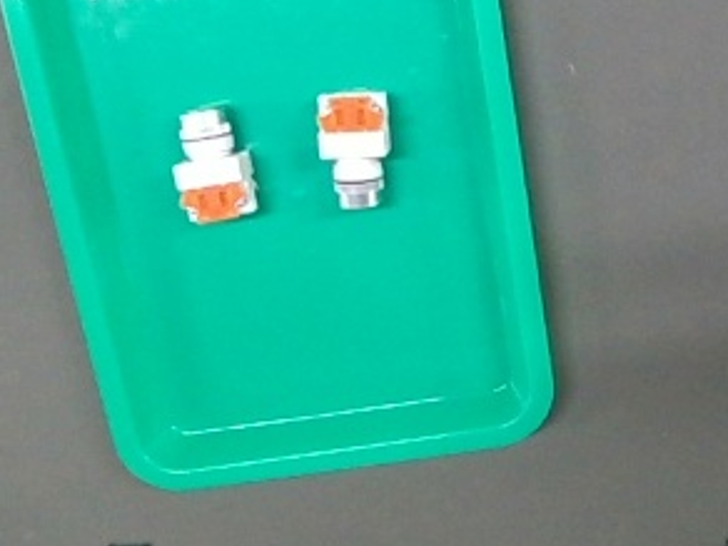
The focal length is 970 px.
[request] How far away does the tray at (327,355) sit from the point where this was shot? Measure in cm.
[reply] 60.1 cm.
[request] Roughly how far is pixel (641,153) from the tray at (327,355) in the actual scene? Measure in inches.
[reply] 8.9 in.
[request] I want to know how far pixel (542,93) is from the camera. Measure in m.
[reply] 0.545 m.
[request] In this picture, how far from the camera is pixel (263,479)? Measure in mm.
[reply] 604 mm.
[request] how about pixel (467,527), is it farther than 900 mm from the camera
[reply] No.
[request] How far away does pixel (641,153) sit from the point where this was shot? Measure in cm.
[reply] 54.6 cm.
